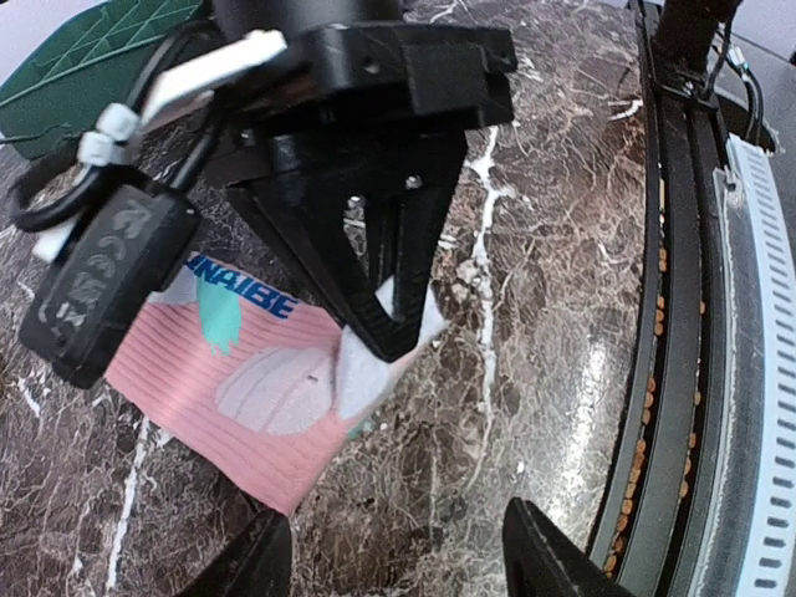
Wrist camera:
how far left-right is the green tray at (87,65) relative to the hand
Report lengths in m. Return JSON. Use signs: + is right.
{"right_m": -0.251}

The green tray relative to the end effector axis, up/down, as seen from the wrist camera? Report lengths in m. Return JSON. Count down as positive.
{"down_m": -0.159}

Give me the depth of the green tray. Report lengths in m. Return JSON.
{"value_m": 0.256}

